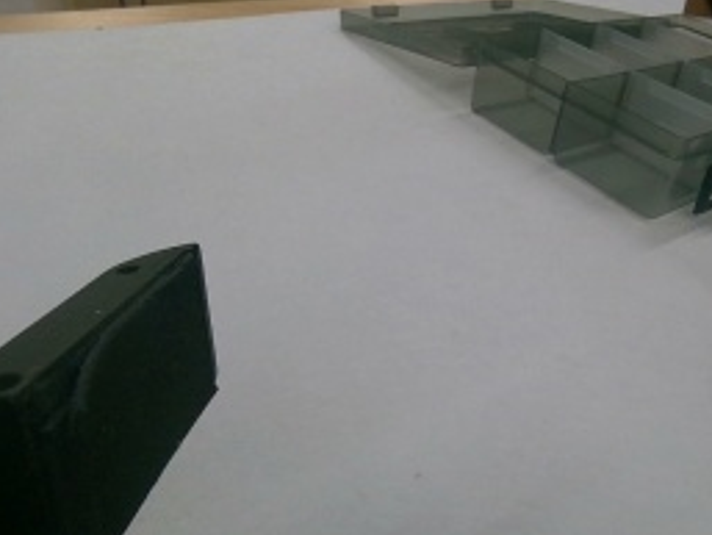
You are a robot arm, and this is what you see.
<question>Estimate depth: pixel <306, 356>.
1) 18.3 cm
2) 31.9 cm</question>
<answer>1)</answer>
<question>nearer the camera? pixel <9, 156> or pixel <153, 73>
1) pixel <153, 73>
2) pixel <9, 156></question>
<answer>2)</answer>
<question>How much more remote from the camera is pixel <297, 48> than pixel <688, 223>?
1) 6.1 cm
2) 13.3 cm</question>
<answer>2)</answer>
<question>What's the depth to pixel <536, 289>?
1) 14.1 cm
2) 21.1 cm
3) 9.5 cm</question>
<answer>2)</answer>
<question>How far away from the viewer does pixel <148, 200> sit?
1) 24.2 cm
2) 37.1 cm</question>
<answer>1)</answer>
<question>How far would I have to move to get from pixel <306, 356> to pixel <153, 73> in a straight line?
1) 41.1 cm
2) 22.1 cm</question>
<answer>2)</answer>
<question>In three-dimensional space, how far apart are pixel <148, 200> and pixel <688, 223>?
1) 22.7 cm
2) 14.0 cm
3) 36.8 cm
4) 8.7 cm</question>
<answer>1)</answer>
